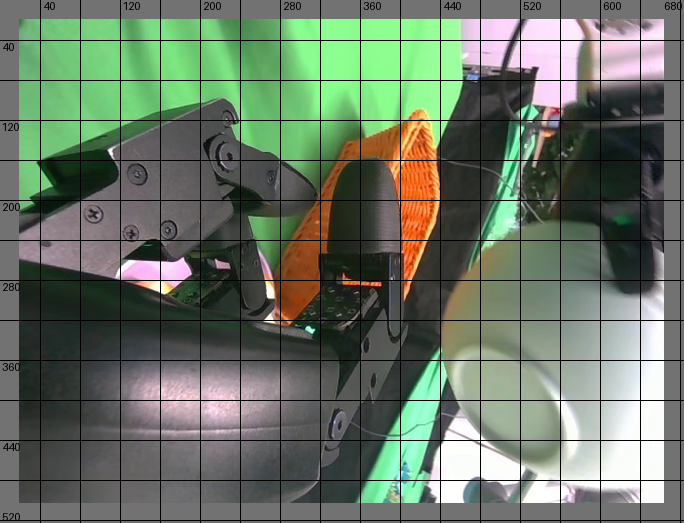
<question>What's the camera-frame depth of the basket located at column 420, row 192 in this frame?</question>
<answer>51.8 cm</answer>
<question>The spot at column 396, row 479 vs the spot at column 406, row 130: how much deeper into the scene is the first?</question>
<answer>45.1 cm</answer>
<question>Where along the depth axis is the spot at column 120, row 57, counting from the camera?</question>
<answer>20.8 cm</answer>
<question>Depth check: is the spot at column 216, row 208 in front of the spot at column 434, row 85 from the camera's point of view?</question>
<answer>yep</answer>
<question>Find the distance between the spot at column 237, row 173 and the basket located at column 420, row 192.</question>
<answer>42.9 cm</answer>
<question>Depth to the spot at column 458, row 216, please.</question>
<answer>97.7 cm</answer>
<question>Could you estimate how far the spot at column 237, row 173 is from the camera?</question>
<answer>11.4 cm</answer>
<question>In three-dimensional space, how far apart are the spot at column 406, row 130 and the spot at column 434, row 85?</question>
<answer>28.9 cm</answer>
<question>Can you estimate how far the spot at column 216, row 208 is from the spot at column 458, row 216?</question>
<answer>93.0 cm</answer>
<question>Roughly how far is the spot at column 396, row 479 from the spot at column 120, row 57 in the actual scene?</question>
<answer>88.5 cm</answer>
